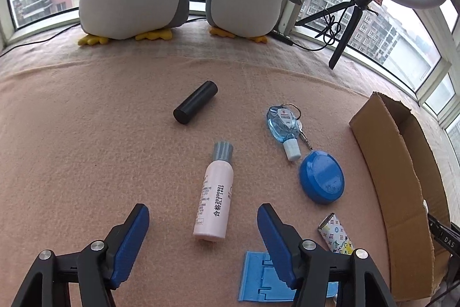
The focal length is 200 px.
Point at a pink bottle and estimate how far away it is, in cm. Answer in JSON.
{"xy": [214, 196], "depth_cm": 11.8}
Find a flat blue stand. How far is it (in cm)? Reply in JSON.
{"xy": [254, 280], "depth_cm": 10.6}
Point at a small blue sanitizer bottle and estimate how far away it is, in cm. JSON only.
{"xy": [282, 126], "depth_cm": 16.3}
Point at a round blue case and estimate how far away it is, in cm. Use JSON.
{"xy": [322, 176], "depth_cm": 14.3}
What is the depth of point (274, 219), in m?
0.093
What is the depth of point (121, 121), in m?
0.160
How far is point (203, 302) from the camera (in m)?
0.099
